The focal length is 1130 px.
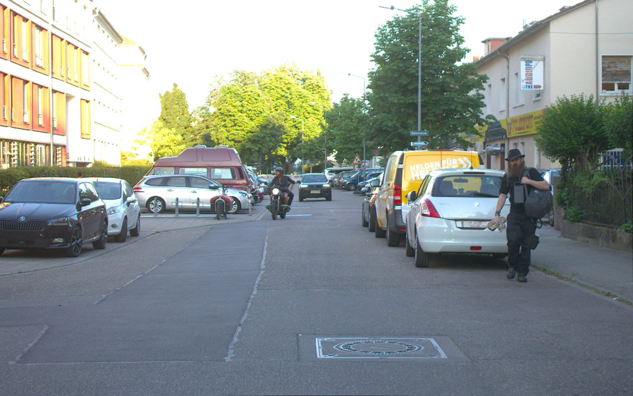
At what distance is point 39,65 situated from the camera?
64.5 m

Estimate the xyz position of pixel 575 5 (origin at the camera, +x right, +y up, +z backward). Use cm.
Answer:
(1182, 845, -5109)

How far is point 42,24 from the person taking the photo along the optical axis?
6568cm

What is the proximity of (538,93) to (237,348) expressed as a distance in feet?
153

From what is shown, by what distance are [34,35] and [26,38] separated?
234 centimetres

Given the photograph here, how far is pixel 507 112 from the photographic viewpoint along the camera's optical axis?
61849 mm

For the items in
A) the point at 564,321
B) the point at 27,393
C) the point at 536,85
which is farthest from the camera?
the point at 536,85

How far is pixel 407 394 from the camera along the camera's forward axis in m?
7.44

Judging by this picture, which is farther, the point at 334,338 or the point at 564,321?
the point at 564,321

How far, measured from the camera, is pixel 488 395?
7434 millimetres

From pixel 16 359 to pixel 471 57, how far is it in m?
46.5

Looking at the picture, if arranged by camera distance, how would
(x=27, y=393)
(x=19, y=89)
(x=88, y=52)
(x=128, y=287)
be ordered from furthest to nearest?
(x=88, y=52) → (x=19, y=89) → (x=128, y=287) → (x=27, y=393)

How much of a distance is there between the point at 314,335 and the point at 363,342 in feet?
1.56

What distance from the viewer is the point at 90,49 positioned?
7972 centimetres

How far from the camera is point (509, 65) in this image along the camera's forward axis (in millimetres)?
61578

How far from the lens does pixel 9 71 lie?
58.1 m

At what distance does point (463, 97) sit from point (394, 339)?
4202 cm

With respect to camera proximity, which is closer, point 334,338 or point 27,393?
point 27,393

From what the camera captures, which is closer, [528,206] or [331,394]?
[331,394]

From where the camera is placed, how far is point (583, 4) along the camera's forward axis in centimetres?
5117

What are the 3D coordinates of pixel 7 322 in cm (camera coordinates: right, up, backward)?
(-295, -123, -1085)

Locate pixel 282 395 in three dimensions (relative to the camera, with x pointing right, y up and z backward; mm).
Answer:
(-208, -1298, -7332)

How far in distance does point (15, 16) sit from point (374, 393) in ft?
184
